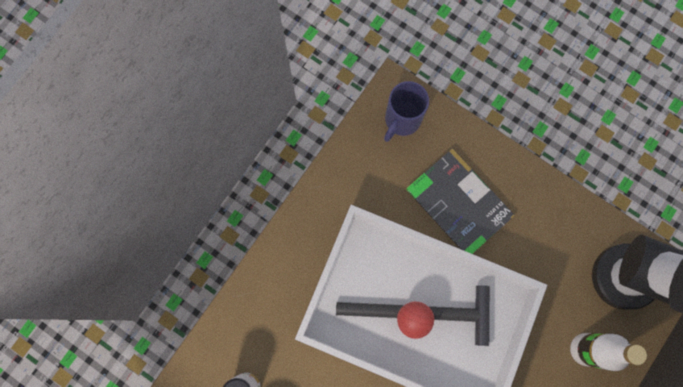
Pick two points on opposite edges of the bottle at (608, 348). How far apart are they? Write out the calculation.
Actual size ≈ 5.9 cm
Edge pixels: (606, 369), (610, 334)
Size in pixels = √((610 − 606)² + (369 − 334)²) = 35 px
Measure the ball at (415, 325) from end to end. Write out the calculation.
Actual size ≈ 6.5 cm
Edge pixels: (415, 301), (415, 339)
Size in pixels = 339 − 301 = 38 px
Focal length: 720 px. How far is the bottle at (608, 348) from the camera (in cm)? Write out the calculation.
Distance from the camera = focal length × actual size / size in pixels = 720 × 5.9 / 35 = 121.4 cm
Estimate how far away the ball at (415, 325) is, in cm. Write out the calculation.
Distance from the camera = focal length × actual size / size in pixels = 720 × 6.5 / 38 = 123.2 cm
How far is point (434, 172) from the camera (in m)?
1.392
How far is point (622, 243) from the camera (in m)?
1.351
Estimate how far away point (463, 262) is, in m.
1.363
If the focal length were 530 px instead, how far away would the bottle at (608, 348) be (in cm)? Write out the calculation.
Distance from the camera = focal length × actual size / size in pixels = 530 × 5.9 / 35 = 89.3 cm
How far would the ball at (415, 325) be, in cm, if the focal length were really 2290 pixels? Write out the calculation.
Distance from the camera = focal length × actual size / size in pixels = 2290 × 6.5 / 38 = 391.7 cm
